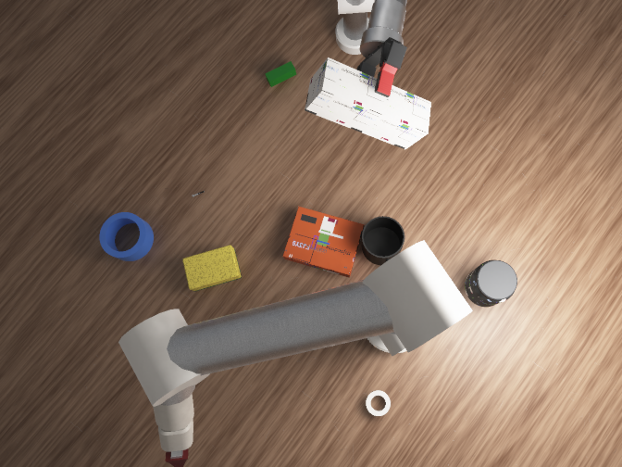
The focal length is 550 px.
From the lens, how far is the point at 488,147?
1.280 m

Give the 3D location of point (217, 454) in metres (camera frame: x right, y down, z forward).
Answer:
(-0.194, 0.464, 1.177)

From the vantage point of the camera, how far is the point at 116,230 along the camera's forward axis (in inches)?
51.02

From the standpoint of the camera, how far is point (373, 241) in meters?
1.248

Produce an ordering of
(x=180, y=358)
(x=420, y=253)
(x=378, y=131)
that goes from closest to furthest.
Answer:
1. (x=420, y=253)
2. (x=180, y=358)
3. (x=378, y=131)

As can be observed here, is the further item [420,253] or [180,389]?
[180,389]

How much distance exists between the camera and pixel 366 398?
115.8 cm

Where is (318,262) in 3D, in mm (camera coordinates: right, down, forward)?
(18, 64, 1210)

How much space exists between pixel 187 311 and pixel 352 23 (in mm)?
752

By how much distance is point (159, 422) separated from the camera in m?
0.976

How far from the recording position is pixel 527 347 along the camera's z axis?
117.2 cm

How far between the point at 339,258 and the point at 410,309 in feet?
1.602

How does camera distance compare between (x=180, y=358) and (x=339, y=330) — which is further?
(x=180, y=358)

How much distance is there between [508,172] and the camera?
1.262m

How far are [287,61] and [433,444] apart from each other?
3.106 ft

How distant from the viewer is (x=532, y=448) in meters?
1.126

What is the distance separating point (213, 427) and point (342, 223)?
0.516 metres
